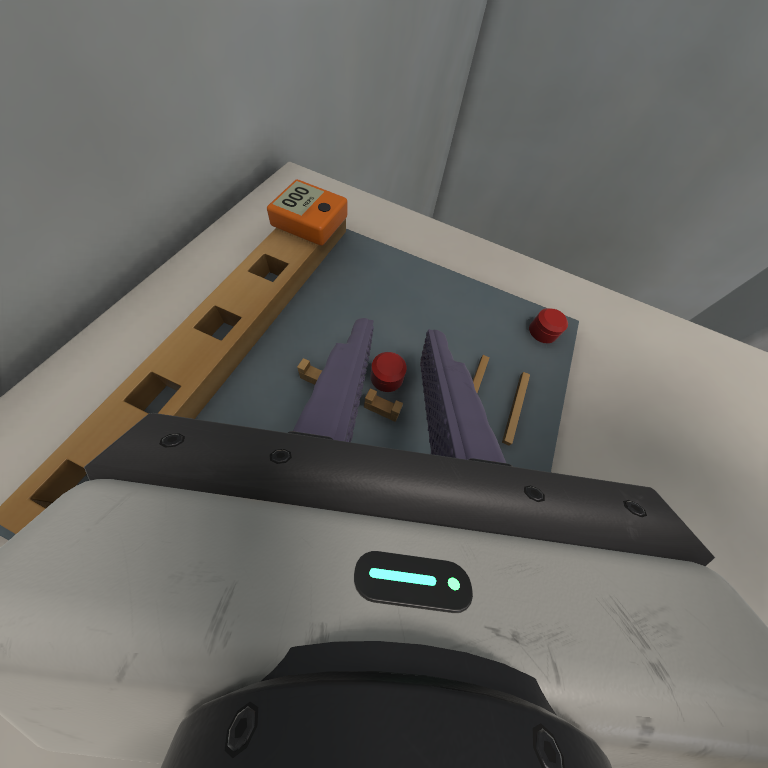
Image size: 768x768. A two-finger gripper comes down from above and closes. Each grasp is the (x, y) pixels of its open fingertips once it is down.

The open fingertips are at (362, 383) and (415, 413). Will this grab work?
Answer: No

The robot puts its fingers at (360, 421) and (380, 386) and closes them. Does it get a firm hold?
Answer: No

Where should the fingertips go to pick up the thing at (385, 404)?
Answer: [[348, 394], [417, 423]]

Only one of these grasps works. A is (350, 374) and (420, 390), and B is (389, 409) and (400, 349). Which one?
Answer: A

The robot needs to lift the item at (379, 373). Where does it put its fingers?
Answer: [[355, 369], [418, 383]]

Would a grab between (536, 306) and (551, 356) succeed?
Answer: Yes

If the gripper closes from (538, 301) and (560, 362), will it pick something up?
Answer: Yes

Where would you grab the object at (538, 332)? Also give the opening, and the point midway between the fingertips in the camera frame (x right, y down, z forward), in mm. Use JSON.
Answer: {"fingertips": [[521, 314], [567, 346]], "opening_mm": 44, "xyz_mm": [132, -44, 265]}

